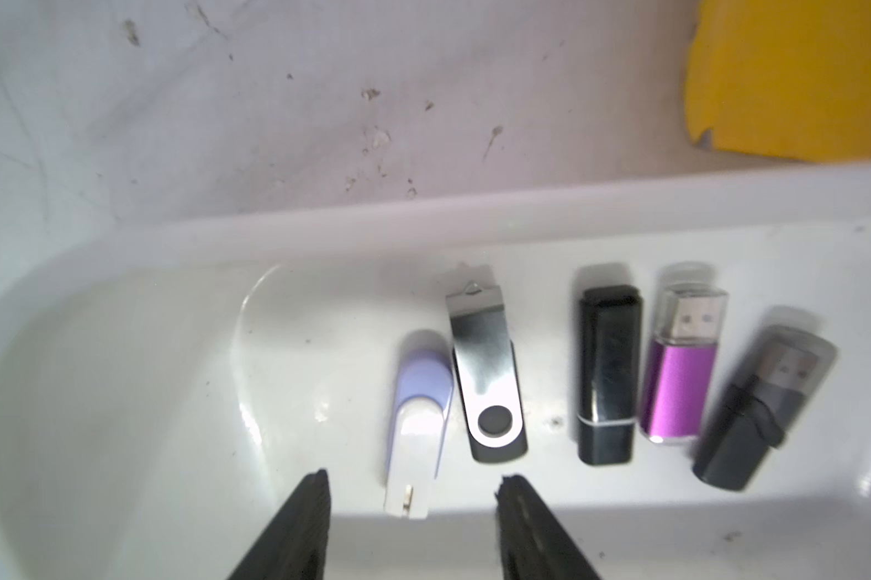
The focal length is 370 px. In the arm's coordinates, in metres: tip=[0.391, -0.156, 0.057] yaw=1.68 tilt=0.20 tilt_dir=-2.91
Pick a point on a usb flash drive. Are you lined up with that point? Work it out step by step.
Usb flash drive: pixel (682, 349)
Going straight down, the gripper lands at: (421, 423)
Error right in the picture ≈ 0.078 m
Error up in the picture ≈ 0.027 m
Picture right, in the arm's axes = (cos(yaw), sin(yaw)) = (cos(1.68), sin(1.68)) = (-0.109, 0.994)
Picture up, in the arm's axes = (-sin(yaw), cos(yaw)) = (-0.994, -0.109)
Move = error right × picture right + error up × picture up = 0.078 × (-0.109, 0.994) + 0.027 × (-0.994, -0.109) = (-0.035, 0.075) m
New position = tip + move = (0.391, -0.156) + (-0.035, 0.075) = (0.356, -0.081) m
Length of the move = √((-0.035)² + 0.075²) = 0.083 m
Lined up (within 0.02 m)? 0.083 ≥ 0.02, so no
